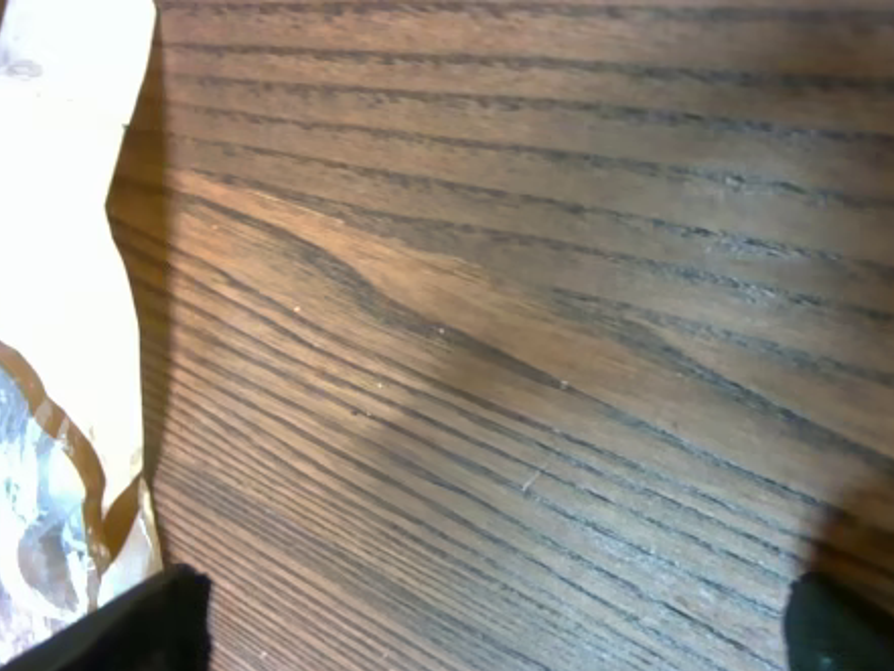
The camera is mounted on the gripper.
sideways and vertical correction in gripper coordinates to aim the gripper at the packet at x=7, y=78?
left 4 inches; up 3 inches
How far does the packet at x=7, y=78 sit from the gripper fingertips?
6 inches
